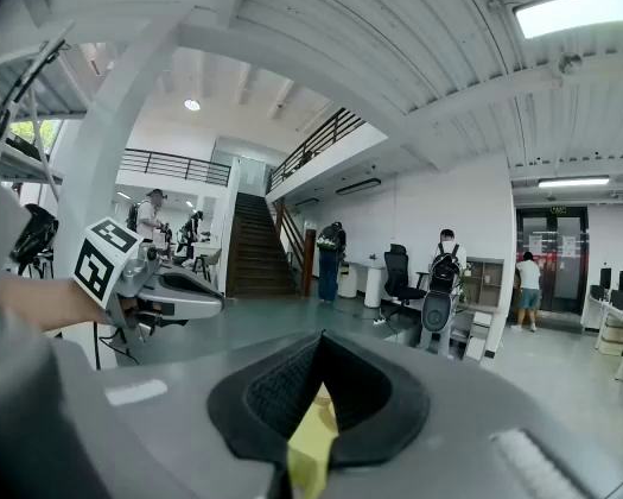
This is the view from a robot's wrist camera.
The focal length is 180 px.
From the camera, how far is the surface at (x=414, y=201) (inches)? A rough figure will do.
roughly 107 inches

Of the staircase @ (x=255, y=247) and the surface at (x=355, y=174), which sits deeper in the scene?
the staircase @ (x=255, y=247)

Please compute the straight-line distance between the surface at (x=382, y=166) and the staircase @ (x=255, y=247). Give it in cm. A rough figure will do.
roughly 309 centimeters

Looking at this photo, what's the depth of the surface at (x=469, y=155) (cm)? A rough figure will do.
roughly 189 centimeters

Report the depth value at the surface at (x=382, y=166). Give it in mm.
roughly 2910 millimeters

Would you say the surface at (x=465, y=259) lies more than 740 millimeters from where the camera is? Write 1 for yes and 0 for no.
1

